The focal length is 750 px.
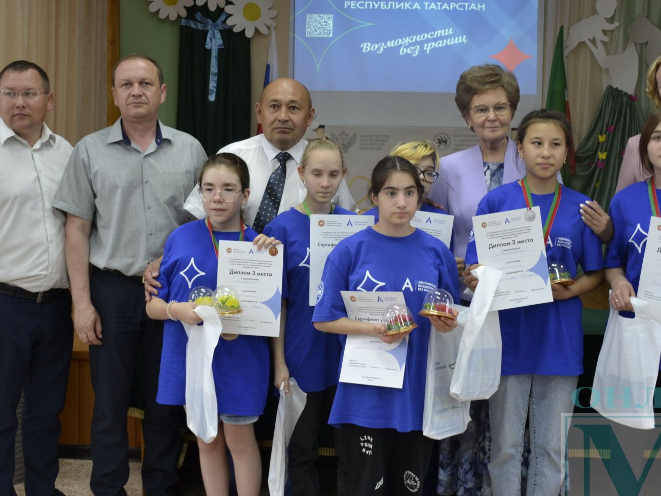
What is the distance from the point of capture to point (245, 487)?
2.69 metres

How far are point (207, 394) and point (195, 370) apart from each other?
0.10 m

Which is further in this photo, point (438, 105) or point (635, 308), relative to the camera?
point (438, 105)

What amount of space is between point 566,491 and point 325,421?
101 cm

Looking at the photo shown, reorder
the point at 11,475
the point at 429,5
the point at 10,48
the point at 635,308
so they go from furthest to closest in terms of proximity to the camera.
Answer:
the point at 429,5, the point at 10,48, the point at 11,475, the point at 635,308

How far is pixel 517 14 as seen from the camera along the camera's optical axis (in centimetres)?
514

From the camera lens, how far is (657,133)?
248 cm

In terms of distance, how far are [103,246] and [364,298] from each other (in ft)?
3.65

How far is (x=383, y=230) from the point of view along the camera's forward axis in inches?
96.7

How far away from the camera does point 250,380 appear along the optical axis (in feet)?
8.56

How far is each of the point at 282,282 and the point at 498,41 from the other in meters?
3.22

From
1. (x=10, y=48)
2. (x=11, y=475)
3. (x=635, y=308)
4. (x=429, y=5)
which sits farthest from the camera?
(x=429, y=5)

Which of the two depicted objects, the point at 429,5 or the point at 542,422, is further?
the point at 429,5

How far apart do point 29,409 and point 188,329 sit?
3.11ft

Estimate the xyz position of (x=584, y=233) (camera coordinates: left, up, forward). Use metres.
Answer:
(-0.88, 0.05, 2.56)

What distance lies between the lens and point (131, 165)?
2.89 m

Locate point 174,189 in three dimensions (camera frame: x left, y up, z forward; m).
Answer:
(0.60, 0.22, 2.91)

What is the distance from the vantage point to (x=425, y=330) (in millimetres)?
2468

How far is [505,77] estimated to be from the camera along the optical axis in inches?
109

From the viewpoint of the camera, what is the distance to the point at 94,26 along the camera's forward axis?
16.8 ft

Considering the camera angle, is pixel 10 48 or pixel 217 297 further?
pixel 10 48

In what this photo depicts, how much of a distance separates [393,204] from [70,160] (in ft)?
4.34

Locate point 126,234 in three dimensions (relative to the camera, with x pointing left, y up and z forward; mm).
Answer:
(776, 53, 2870)
